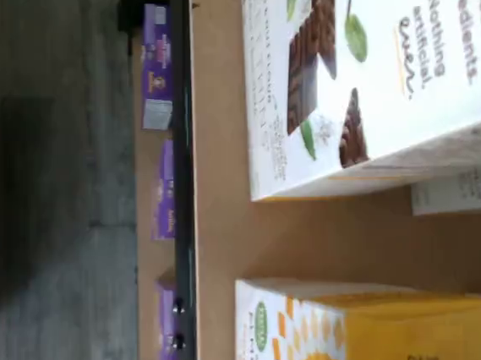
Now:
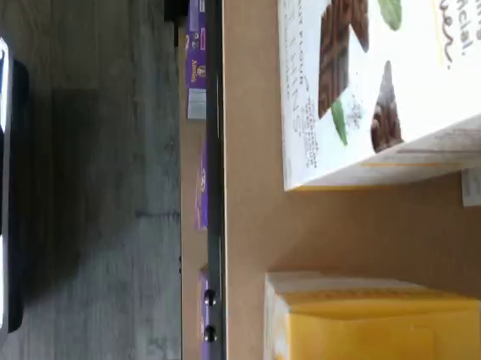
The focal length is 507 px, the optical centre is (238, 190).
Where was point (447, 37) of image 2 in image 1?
[409, 72]
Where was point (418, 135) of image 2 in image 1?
[382, 154]
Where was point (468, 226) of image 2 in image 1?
[418, 232]
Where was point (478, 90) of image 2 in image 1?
[435, 119]
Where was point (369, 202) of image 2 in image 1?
[330, 211]
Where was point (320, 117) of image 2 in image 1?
[289, 133]
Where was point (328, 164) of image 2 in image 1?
[296, 177]
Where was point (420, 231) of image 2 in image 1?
[376, 238]
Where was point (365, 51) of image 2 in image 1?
[333, 78]
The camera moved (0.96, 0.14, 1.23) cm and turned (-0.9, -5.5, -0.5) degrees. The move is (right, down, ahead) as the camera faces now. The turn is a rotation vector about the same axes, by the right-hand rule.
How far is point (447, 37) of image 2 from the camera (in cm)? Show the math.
In image 1: (409, 72)
Lens distortion: small
Corrected for the turn = (409, 72) rotated by (0.9, 5.5, 0.5) degrees = (467, 61)
Shift in y = 61 - 37 = 24 px
Pixels from centre = 61 - 190 = -129 px
Depth = (focal length * move down - pixels from centre * move ahead) / shift = (507 * 0.14 - (-129) * 1.23) / 24 = (70.98 - (-158.67)) / 24 = 229.65 / 24 = 9.6 cm
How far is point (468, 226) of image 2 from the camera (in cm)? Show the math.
In image 1: (418, 232)
Lens distortion: small
Corrected for the turn = (418, 232) rotated by (0.9, 5.5, 0.5) degrees = (474, 227)
Shift in x = 474 - 468 = 6 px, too small to triangulate
Estimated depth: about 26.1 cm
